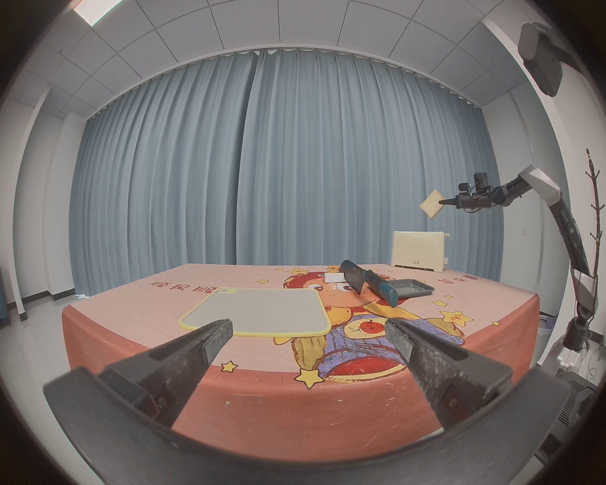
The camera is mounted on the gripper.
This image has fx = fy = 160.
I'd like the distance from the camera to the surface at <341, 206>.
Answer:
1189mm.
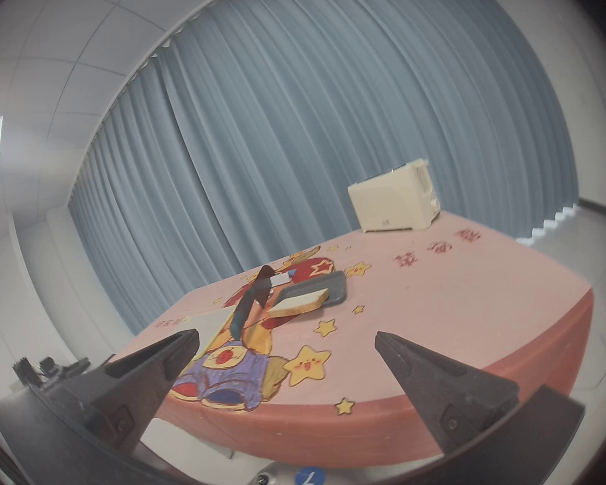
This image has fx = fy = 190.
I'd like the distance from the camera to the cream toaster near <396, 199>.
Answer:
439mm.
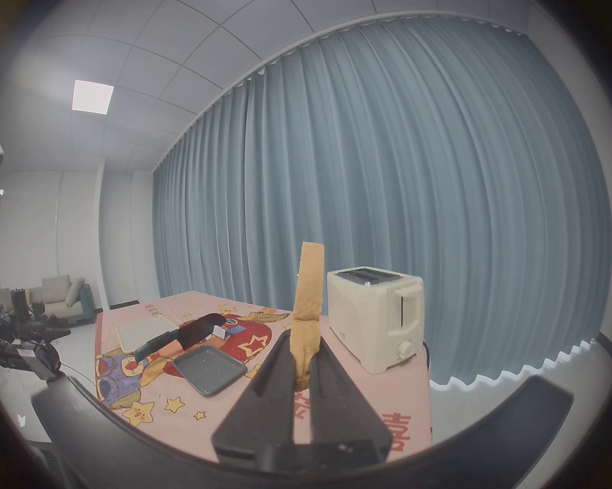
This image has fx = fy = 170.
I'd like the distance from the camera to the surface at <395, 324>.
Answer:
248mm.
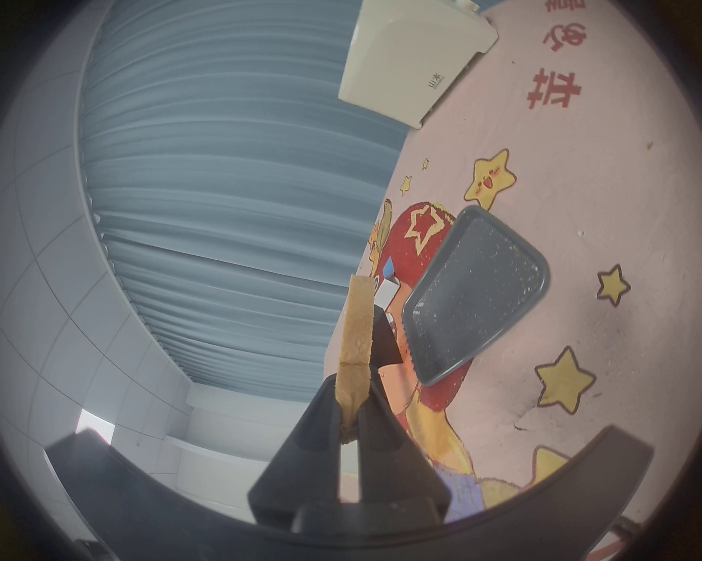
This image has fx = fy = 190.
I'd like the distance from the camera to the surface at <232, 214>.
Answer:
905mm.
